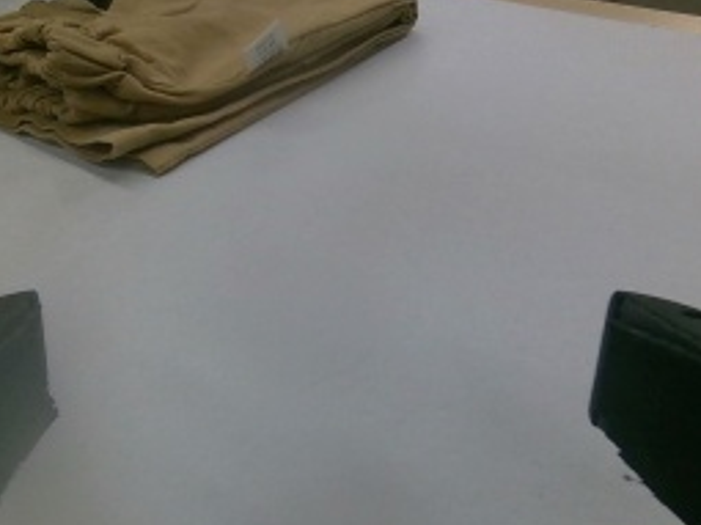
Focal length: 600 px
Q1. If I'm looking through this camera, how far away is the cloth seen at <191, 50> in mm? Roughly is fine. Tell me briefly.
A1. It's about 279 millimeters away.

